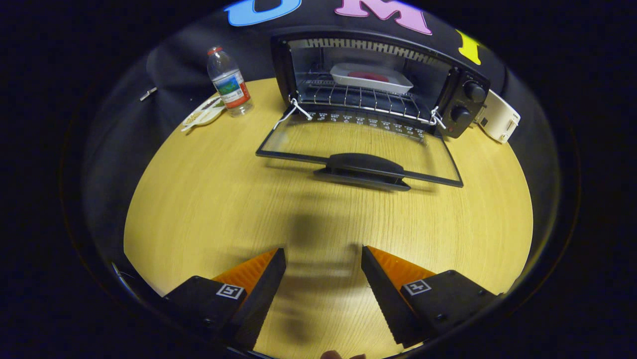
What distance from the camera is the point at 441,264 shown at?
0.15 m

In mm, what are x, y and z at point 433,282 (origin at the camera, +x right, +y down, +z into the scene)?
(65, 64, 61)

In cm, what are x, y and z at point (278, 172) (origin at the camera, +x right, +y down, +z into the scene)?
(-6.2, -2.2, 22.2)

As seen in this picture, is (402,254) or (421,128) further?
(421,128)

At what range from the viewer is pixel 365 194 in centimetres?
20.2

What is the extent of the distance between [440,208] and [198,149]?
453 mm

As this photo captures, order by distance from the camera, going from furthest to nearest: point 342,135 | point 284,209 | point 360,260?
point 342,135 > point 284,209 > point 360,260

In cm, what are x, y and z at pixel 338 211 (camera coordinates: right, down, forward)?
(1.9, 3.4, 19.4)

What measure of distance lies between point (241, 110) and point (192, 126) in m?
0.18

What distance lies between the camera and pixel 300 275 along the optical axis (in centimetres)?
15.9

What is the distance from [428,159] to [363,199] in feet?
0.45

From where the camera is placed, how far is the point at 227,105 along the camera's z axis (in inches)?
10.10

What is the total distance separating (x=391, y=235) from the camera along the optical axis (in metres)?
0.18

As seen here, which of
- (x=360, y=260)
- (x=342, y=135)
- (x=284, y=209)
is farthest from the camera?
(x=342, y=135)

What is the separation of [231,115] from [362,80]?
0.935ft

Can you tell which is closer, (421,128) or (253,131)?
(421,128)

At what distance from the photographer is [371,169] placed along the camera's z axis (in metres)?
0.17

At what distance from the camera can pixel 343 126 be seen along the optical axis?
0.25m

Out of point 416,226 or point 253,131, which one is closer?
point 416,226

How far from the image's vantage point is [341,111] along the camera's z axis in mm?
237

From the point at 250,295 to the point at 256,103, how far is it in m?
0.40

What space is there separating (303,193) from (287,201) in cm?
2.3

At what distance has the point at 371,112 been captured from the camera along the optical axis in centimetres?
23.0
